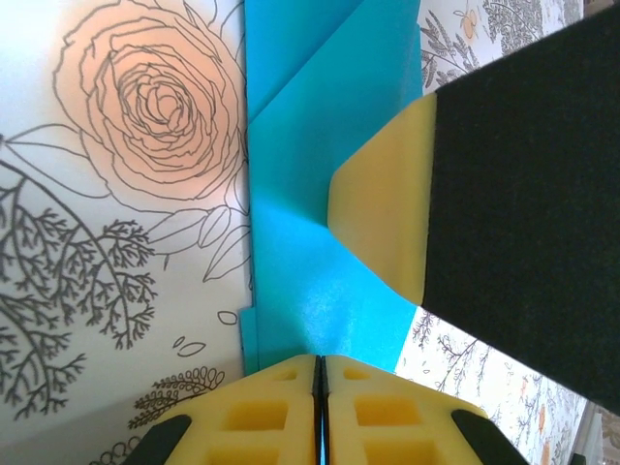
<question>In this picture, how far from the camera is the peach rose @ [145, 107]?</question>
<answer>It's about 7.2 cm away.</answer>
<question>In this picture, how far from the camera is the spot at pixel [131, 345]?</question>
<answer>It's about 6.9 cm away.</answer>
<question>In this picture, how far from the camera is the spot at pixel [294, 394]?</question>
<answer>It's about 7.0 cm away.</answer>
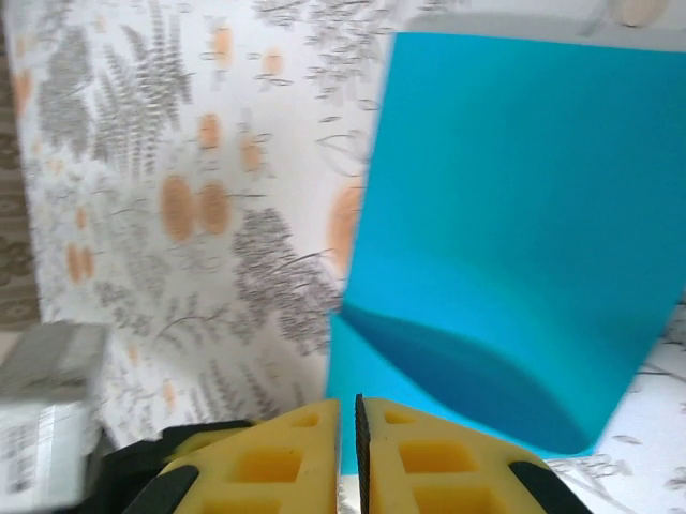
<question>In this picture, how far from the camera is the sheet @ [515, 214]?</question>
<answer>It's about 11.9 cm away.</answer>
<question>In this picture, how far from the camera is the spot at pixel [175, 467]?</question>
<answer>It's about 6.2 cm away.</answer>
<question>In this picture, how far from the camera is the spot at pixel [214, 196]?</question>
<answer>It's about 22.2 cm away.</answer>
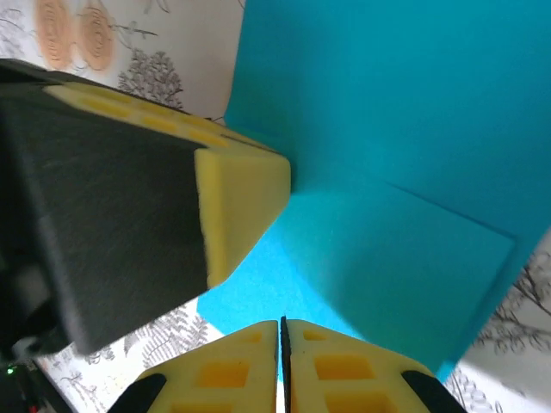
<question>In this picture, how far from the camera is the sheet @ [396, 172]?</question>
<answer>It's about 8.7 cm away.</answer>
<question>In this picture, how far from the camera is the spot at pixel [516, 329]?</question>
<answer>It's about 7.9 cm away.</answer>
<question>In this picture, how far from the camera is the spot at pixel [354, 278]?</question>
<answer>It's about 10.2 cm away.</answer>
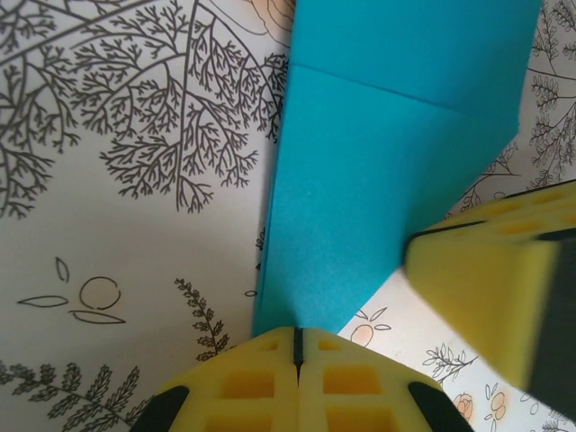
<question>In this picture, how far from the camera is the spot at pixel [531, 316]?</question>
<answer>It's about 7.3 cm away.</answer>
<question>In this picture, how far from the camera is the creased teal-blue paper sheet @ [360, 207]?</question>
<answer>It's about 9.8 cm away.</answer>
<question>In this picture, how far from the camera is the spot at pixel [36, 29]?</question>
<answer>It's about 6.2 cm away.</answer>
